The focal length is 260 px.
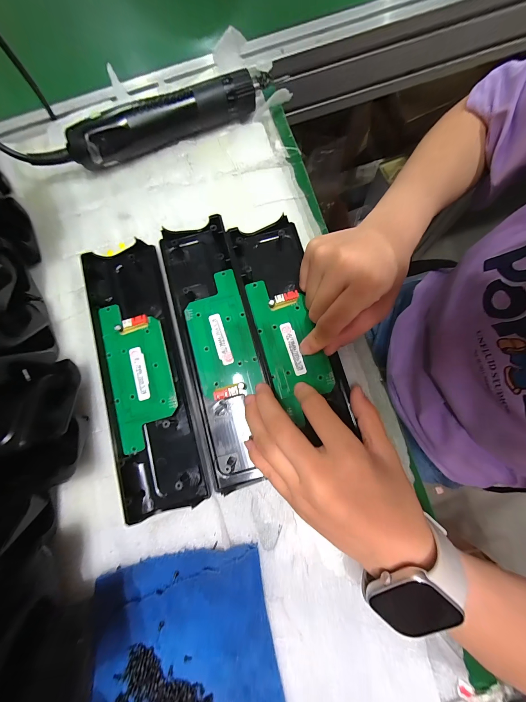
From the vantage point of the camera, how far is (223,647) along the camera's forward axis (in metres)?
0.19

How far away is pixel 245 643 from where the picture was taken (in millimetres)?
192

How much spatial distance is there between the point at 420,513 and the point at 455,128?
0.34m

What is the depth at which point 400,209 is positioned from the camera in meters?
0.23

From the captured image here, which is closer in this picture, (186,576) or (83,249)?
(186,576)

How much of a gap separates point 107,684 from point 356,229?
410 mm

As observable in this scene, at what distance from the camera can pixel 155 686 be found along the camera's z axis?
0.19 m

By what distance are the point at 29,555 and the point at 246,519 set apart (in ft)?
0.53

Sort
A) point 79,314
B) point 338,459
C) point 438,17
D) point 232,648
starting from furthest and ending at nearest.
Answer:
point 438,17
point 79,314
point 232,648
point 338,459

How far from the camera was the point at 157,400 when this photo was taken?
0.23 m

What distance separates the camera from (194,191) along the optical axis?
291 mm

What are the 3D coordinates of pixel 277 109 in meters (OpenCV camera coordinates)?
(0.018, -0.266, 0.305)

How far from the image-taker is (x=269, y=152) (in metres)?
0.30

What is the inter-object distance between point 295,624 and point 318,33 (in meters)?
0.61

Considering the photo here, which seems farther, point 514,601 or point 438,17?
point 438,17

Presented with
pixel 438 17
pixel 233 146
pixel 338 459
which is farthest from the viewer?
pixel 438 17

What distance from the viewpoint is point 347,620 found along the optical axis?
0.20m

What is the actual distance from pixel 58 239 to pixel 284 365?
0.897 feet

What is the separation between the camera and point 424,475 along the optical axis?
36.5 centimetres

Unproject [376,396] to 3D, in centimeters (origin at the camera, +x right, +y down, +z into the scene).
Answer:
(10.4, 4.3, 23.2)

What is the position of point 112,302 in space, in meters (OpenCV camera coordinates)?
(-0.147, -0.045, 0.266)

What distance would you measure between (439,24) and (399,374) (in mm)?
438

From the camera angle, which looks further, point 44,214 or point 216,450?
point 44,214
